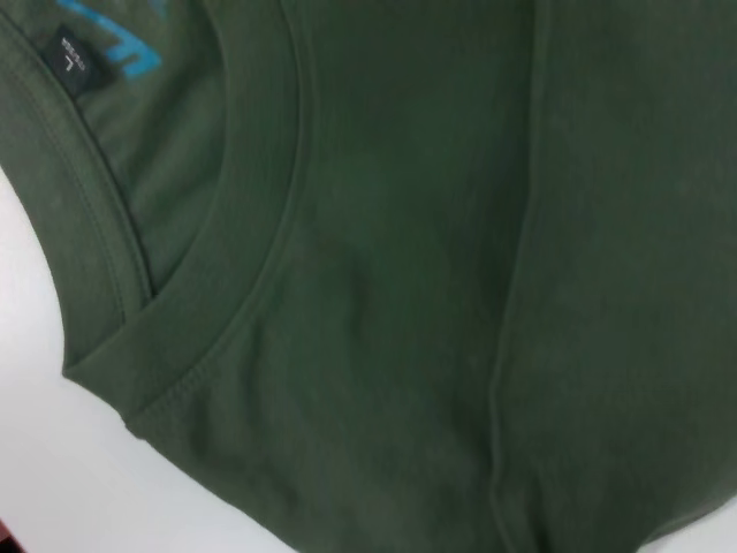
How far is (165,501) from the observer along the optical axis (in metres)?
0.213

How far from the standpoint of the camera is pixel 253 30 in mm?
204

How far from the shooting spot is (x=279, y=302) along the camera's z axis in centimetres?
20.8

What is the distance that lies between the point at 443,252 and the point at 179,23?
4.03 inches

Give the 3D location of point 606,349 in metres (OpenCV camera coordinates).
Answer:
(0.066, 0.020, 0.201)

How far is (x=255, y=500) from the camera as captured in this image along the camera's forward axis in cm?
21.0

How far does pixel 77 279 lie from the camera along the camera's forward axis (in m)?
0.211

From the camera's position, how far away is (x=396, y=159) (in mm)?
204

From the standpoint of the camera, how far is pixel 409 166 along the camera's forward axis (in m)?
0.204

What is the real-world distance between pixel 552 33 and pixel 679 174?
54mm

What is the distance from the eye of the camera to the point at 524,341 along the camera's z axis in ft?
0.663

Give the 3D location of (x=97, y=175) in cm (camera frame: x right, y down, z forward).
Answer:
(-8.2, -3.1, 20.8)

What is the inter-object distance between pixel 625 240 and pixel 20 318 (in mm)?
181

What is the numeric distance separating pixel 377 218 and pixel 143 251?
0.071m

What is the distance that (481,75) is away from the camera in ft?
0.661

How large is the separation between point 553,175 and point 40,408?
16.8 centimetres

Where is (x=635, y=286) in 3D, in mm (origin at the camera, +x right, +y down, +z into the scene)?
(74, 2, 200)

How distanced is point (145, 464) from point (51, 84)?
0.382 ft
